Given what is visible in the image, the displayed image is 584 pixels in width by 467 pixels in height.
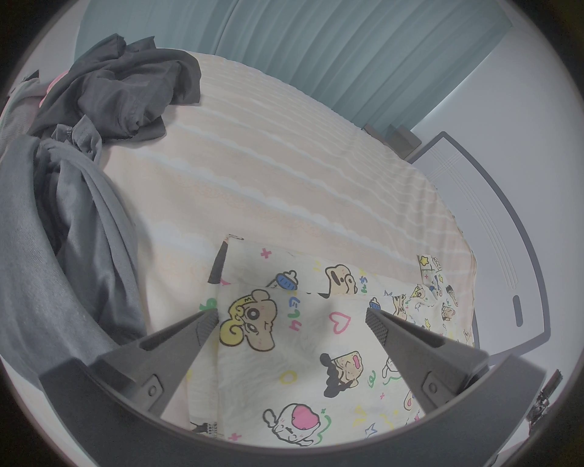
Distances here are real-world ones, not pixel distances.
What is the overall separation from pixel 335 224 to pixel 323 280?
92 millimetres

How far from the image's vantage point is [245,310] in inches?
3.77

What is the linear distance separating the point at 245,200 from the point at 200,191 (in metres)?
0.044

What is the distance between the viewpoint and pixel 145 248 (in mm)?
88

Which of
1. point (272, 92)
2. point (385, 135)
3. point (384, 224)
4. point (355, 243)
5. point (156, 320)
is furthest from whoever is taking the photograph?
point (385, 135)

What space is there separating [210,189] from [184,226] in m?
0.048

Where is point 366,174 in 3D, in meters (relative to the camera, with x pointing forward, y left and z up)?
(0.382, -0.201, 0.160)

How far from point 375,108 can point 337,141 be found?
45.66 inches

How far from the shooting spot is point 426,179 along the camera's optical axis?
617 millimetres

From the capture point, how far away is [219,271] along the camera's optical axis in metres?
0.104

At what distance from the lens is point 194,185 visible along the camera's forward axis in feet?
0.439

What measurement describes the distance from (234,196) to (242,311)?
0.351ft

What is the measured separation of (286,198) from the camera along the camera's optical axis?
0.184 metres

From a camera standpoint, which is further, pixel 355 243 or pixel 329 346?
pixel 355 243

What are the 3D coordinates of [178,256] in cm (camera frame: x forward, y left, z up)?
(9.9, 8.2, -1.6)

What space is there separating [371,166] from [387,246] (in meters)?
0.335

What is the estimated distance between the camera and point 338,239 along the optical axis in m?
0.191

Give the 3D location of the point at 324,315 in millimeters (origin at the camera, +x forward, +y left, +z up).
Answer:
(120, -27, -67)

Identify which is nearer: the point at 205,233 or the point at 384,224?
the point at 205,233

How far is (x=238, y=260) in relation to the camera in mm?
110

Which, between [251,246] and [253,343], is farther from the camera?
[251,246]

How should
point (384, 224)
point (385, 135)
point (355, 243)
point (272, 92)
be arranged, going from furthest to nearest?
1. point (385, 135)
2. point (272, 92)
3. point (384, 224)
4. point (355, 243)

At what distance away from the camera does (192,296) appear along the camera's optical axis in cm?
9.1
